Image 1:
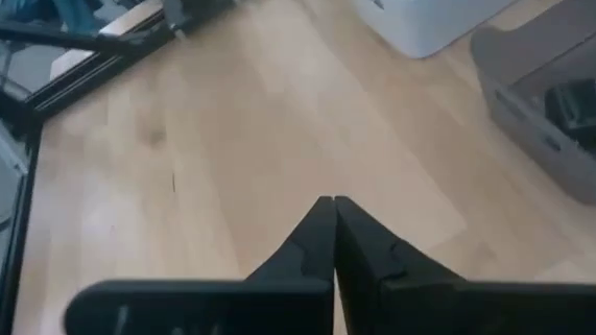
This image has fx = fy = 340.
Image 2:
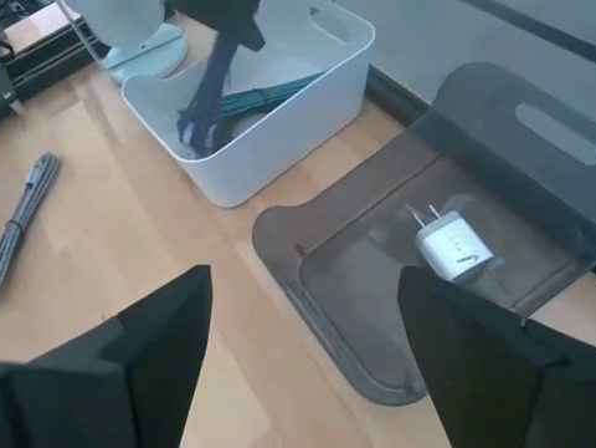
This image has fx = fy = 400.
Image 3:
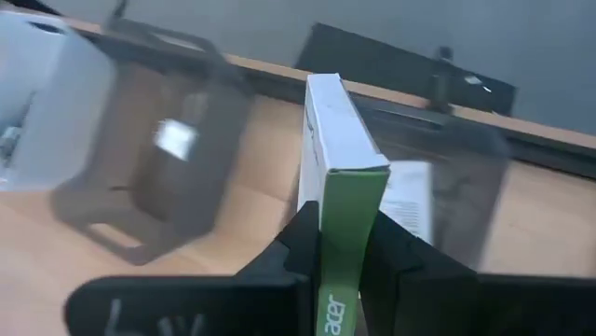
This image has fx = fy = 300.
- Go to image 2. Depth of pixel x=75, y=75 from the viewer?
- It's 48.9 cm away.
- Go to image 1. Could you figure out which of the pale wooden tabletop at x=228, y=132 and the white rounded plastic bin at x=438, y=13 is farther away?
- That would be the pale wooden tabletop.
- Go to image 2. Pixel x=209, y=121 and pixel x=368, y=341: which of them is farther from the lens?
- Pixel x=209, y=121 is farther.
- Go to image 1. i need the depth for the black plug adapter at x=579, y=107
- The camera is 22.5 cm from the black plug adapter at x=579, y=107.
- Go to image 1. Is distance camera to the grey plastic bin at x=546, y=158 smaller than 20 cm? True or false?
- false
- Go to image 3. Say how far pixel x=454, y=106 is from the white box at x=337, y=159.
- That's roughly 22.5 cm.
